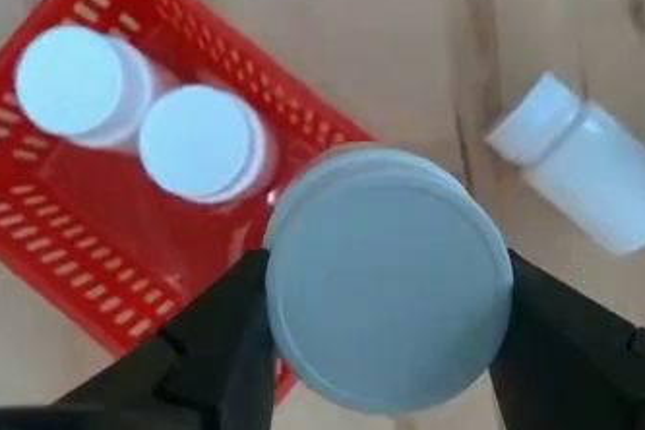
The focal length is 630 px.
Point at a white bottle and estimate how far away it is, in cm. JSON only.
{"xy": [589, 167], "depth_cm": 23.1}
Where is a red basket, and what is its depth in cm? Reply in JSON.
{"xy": [119, 248], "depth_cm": 26.9}
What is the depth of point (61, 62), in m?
0.202
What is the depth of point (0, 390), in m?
0.272
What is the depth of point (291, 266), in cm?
8.8
